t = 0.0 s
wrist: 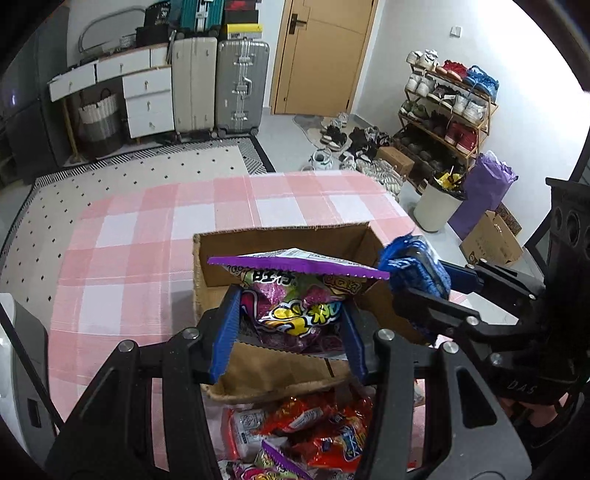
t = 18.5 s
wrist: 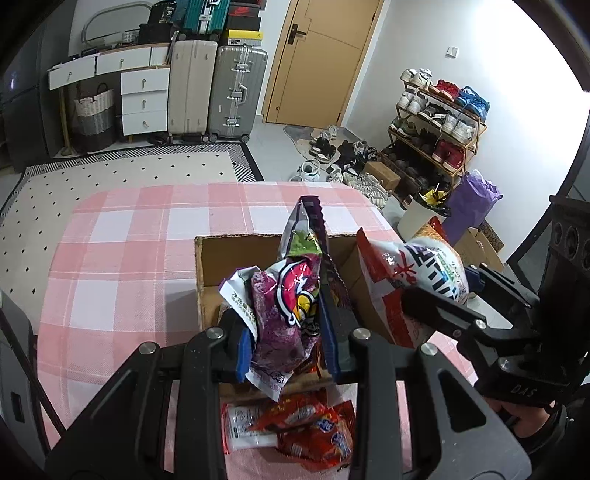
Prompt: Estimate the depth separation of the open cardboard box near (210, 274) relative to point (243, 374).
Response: The open cardboard box near (210, 274) sits 218 millimetres further back.

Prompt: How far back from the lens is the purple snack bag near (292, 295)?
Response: That's 104 millimetres.

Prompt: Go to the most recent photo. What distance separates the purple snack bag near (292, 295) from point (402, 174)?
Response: About 2006 millimetres apart.

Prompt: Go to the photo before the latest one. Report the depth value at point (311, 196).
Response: 485 millimetres or so.

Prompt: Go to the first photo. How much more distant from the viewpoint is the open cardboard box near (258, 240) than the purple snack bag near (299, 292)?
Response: Looks like 161 millimetres.

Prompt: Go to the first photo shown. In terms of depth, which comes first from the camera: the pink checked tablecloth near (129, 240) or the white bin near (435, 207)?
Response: the pink checked tablecloth

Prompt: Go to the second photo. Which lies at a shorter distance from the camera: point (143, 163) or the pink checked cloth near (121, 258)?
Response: The pink checked cloth near (121, 258) sits closer.

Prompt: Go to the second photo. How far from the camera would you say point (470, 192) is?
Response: Roughly 1176 millimetres.

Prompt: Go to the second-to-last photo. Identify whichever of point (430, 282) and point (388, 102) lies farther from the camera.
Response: Point (388, 102), it's more distant.

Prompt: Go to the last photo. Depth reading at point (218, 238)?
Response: Its depth is about 247 millimetres.

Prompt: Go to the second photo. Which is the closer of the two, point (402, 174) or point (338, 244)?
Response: It's point (338, 244).

